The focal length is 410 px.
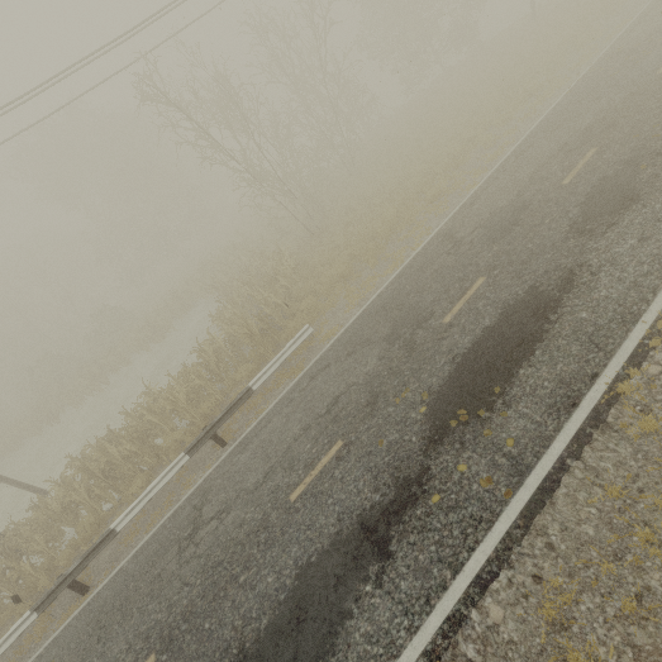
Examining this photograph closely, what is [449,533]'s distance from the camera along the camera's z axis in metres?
5.89

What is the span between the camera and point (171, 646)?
7.43 meters

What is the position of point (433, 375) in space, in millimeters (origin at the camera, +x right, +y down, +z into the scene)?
(2101, 899, 8311)

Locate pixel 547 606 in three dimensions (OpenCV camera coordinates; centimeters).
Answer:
(244, 311, 463)

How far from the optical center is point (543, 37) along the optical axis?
21540mm

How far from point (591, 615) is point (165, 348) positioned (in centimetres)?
2535

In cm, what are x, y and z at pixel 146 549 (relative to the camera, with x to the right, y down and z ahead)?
(-463, 548, 1027)

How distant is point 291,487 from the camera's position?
848 cm

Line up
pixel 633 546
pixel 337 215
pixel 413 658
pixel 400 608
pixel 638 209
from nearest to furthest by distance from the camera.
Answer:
pixel 633 546
pixel 413 658
pixel 400 608
pixel 638 209
pixel 337 215

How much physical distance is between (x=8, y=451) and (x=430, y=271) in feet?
113

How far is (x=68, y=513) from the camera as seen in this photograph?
14897 millimetres

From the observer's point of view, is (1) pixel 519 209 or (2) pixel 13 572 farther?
(2) pixel 13 572

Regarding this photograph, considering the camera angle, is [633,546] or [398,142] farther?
[398,142]

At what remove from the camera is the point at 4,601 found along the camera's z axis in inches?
557

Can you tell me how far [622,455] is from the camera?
543 cm

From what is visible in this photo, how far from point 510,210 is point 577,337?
5448 millimetres

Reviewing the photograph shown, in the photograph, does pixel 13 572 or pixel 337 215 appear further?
pixel 337 215

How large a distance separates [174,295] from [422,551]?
26725 millimetres

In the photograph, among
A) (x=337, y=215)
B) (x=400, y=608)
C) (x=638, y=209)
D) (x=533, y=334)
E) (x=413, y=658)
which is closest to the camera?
(x=413, y=658)

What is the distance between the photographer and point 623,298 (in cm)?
695
